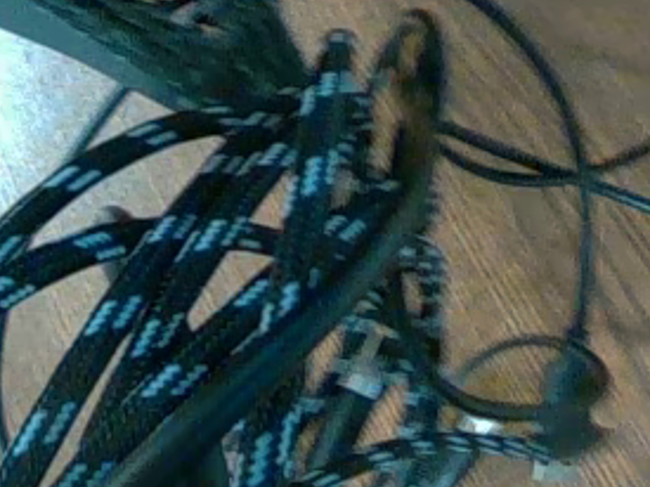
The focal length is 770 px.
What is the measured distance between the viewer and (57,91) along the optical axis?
30.6 centimetres

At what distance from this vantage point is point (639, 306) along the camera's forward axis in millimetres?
269

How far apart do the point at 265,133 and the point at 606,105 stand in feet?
0.66

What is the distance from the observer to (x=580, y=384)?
265 mm

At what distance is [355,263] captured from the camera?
3.91 inches

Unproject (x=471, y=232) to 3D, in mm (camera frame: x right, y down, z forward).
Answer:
(50, -4, 279)

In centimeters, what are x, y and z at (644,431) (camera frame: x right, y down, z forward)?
(10.1, 6.0, 26.2)

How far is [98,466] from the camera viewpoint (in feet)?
0.26

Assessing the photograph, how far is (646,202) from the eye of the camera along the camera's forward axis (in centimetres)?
27.4

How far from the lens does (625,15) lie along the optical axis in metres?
0.29

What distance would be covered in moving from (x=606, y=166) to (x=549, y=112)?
0.03m

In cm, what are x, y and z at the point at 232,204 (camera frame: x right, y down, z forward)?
(-1.4, -0.6, 11.1)

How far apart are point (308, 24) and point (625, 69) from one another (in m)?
0.12

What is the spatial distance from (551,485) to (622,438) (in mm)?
27

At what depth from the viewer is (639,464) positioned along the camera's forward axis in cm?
26.1

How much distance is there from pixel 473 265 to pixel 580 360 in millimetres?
45

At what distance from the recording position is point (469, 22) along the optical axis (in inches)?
11.49
